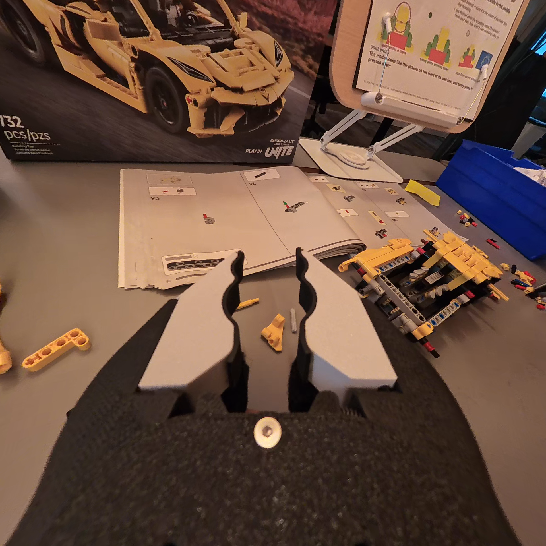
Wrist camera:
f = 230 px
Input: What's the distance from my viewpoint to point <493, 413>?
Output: 0.207 metres
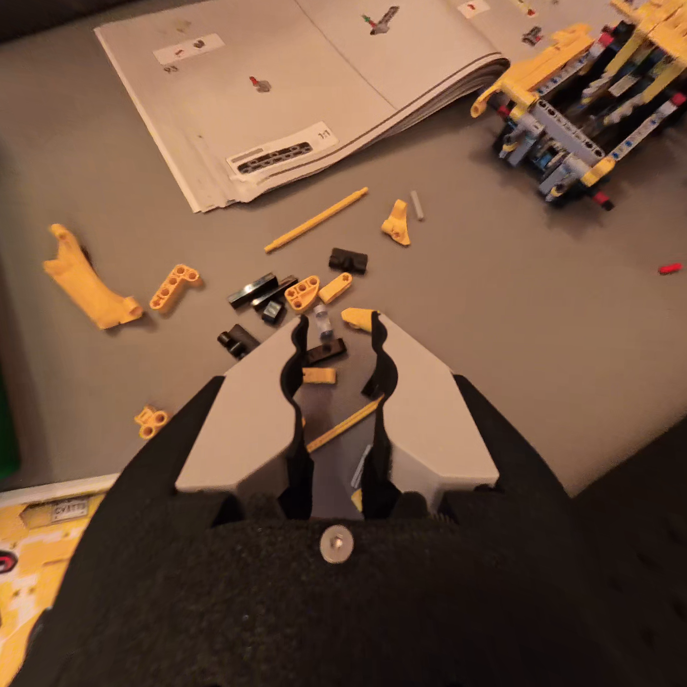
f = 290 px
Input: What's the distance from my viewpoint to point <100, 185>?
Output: 0.192 metres
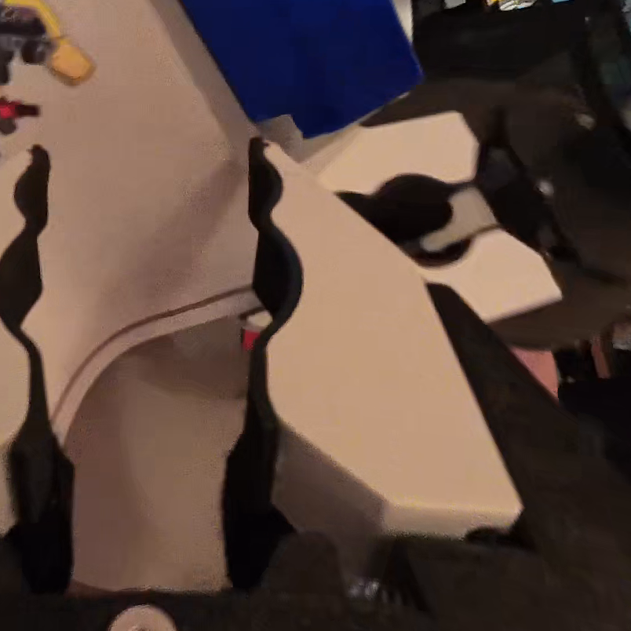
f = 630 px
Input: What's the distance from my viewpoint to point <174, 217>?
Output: 0.273 metres
